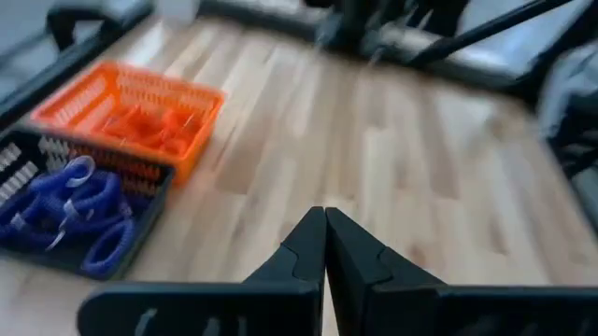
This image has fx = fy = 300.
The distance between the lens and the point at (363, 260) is 7 cm.
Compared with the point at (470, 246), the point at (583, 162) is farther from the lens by 18 cm.
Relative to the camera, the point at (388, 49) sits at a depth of 59 cm.
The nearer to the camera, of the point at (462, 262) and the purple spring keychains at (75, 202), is the purple spring keychains at (75, 202).
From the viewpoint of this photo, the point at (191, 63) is 48 cm away.
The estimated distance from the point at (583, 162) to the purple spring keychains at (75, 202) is 75 cm.
